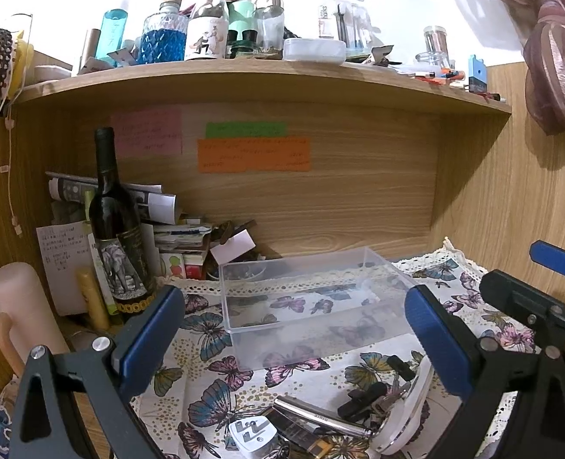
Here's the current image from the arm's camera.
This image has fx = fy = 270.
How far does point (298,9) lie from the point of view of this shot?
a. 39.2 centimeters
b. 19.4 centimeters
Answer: a
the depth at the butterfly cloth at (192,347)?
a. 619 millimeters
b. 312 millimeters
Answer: b
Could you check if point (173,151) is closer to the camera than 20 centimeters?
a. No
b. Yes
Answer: a
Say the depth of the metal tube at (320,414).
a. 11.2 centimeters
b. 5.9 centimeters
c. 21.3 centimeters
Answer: c
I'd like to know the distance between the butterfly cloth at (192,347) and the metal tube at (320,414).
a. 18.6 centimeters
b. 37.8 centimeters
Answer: a
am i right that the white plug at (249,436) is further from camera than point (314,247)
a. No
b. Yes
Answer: a
